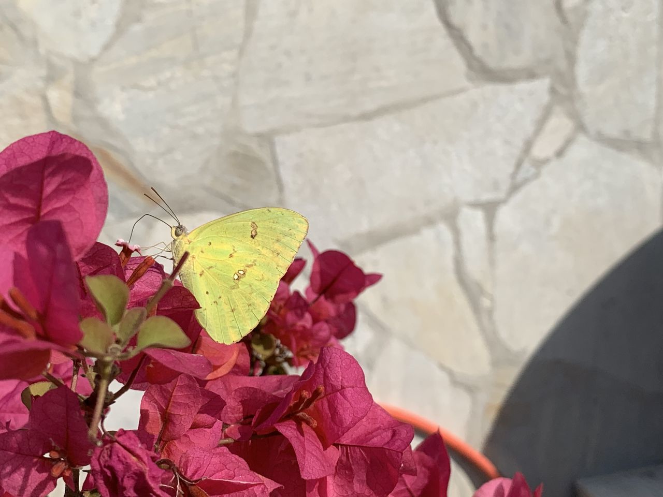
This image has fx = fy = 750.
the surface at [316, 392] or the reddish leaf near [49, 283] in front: The reddish leaf near [49, 283]
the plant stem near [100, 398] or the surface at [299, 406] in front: The plant stem near [100, 398]
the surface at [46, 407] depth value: 0.165 meters
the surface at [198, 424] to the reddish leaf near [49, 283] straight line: 0.056 meters
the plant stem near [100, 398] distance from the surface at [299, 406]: 0.052 meters
